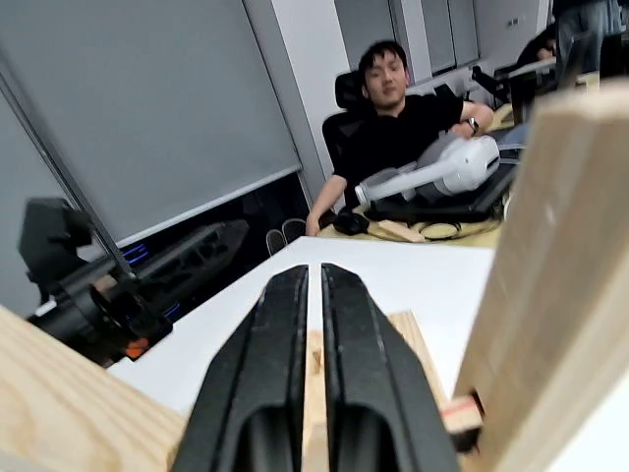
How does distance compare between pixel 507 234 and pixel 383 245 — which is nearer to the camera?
pixel 507 234

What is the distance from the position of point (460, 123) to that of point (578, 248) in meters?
1.359

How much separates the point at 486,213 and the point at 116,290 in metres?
0.560

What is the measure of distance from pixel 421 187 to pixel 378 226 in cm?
11.4

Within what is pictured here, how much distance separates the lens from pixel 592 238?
0.060 meters

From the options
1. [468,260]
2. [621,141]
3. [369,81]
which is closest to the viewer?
[621,141]

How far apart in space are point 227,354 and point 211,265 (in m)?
0.126

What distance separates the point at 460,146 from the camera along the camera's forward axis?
56.4cm

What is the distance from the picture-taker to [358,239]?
2.098ft

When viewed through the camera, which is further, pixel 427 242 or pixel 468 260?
pixel 427 242

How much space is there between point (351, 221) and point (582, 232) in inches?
24.11

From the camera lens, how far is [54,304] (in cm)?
16.7

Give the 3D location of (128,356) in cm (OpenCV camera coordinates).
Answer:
(-11.1, 6.1, 17.8)

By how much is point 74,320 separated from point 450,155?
590 millimetres

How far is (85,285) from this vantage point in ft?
0.537

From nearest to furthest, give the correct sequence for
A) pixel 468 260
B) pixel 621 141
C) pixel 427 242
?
pixel 621 141 < pixel 468 260 < pixel 427 242

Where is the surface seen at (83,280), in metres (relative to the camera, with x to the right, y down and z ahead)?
(-0.128, 0.015, 0.165)

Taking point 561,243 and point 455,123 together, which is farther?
point 455,123

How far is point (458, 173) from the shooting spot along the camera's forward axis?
54.5 cm

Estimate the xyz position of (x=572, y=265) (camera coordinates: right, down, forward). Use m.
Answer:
(0.057, 0.003, 0.066)

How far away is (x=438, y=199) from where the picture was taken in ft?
1.992

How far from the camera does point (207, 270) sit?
17.9 cm

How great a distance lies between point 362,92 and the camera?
1251mm
